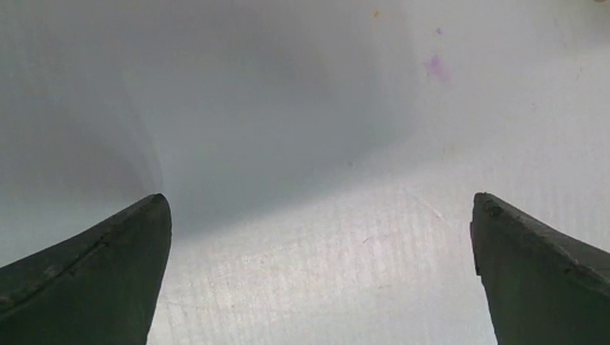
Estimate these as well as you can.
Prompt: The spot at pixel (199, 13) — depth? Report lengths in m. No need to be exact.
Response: ~0.15 m

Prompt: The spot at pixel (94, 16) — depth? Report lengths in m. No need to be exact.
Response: ~0.14 m

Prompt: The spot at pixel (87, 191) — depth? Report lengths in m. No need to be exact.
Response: ~0.15 m

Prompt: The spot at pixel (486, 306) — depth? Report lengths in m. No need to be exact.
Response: ~0.20 m

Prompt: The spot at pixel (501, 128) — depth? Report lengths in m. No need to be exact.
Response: ~0.19 m

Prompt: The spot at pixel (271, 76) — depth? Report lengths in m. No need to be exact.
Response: ~0.16 m

